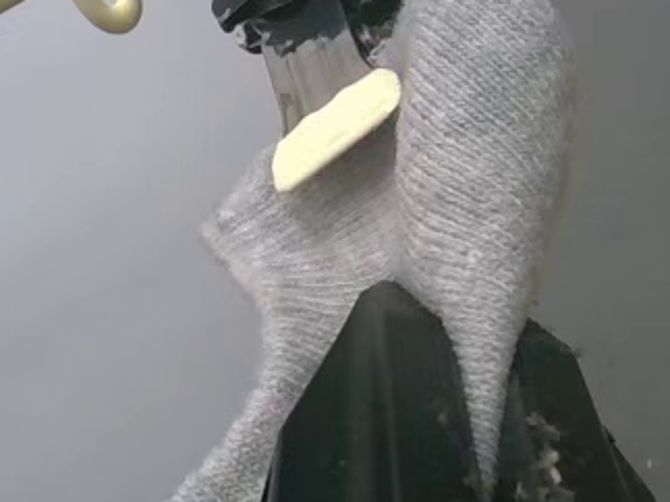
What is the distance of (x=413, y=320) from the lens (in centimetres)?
7.4

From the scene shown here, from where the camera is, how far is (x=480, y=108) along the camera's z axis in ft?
0.262

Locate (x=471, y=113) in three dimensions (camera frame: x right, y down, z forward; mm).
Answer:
(13, -13, 80)

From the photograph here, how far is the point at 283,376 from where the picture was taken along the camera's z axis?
0.111 metres

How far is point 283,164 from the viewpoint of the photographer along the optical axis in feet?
0.400

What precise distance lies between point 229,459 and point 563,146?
0.056 meters

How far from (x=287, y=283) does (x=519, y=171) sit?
49 mm

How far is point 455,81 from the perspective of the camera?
3.20 inches

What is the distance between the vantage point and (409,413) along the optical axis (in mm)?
66

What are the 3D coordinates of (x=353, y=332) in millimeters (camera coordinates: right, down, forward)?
(2, 7, 75)

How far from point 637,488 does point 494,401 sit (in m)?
0.014

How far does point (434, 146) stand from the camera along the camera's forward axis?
0.266ft

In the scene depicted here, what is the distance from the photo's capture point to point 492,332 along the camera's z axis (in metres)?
0.074

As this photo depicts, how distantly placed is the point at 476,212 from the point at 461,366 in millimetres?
15

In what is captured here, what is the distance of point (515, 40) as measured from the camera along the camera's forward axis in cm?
8.1

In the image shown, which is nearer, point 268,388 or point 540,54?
point 540,54

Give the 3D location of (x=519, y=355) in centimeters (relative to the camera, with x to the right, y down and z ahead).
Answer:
(1.7, 0.9, 7.4)

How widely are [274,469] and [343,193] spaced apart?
0.054m
